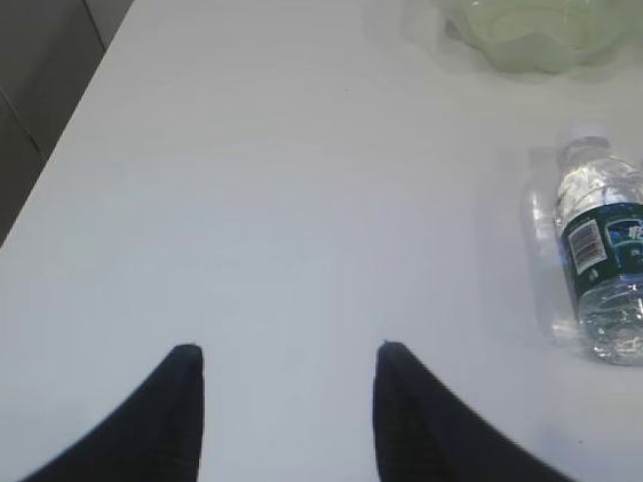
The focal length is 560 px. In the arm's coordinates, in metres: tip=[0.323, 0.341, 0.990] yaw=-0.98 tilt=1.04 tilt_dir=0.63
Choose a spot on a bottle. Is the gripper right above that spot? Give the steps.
Bottle: pixel (600, 267)
Going straight down, the gripper lands: below the picture
Error right in the picture ≈ 0.178 m
Error up in the picture ≈ 0.145 m
Picture right, in the arm's axes = (cos(yaw), sin(yaw)) = (cos(-0.98), sin(-0.98)) = (0.557, -0.830)
Picture up, in the arm's axes = (-sin(yaw), cos(yaw)) = (0.830, 0.557)
Move = error right × picture right + error up × picture up = 0.178 × (0.557, -0.830) + 0.145 × (0.830, 0.557) = (0.219, -0.067) m
New position = tip + move = (0.323, 0.341) + (0.219, -0.067) = (0.542, 0.274) m
Distance to move = √(0.219² + (-0.067)²) = 0.229 m
Lined up (within 0.02 m)? 0.229 ≥ 0.02, so no
